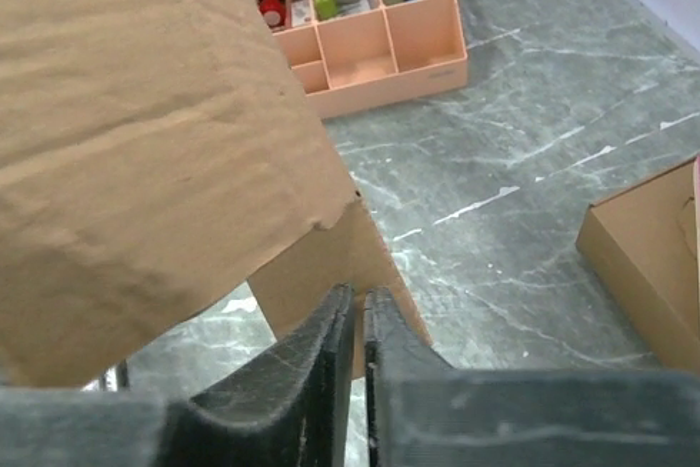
Moving the cardboard at pixel (125,156) which way, left or right, would make it less off-centre in the picture? Right
After a quarter turn to the left, which edge would the cardboard at pixel (125,156) be closer to, the top or bottom? Bottom
